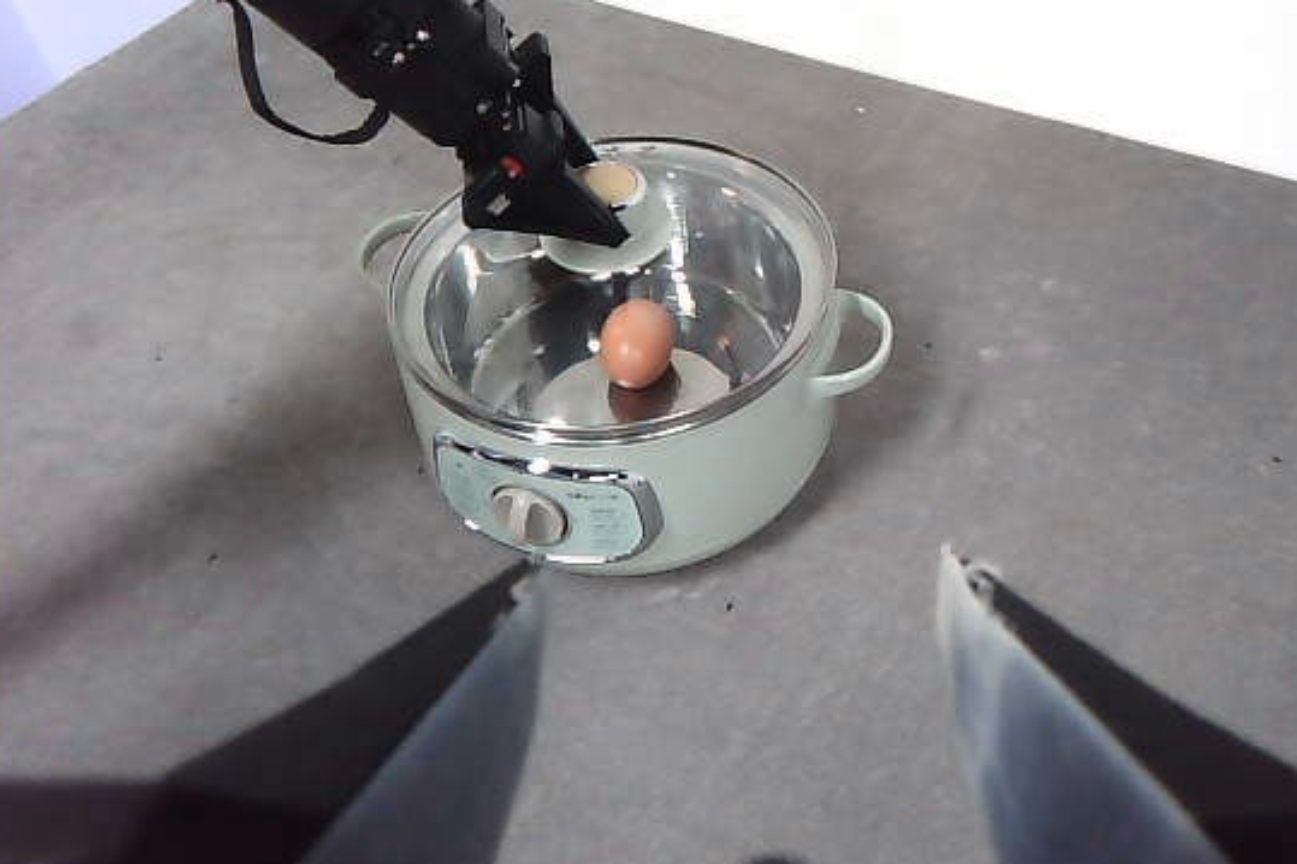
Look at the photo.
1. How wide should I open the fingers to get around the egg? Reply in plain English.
Width-wise, the egg comes in at 43mm.
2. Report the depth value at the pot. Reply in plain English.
Looking through the camera, the pot is about 541mm away.
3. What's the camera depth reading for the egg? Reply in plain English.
From where the picture was taken, the egg is about 621mm away.
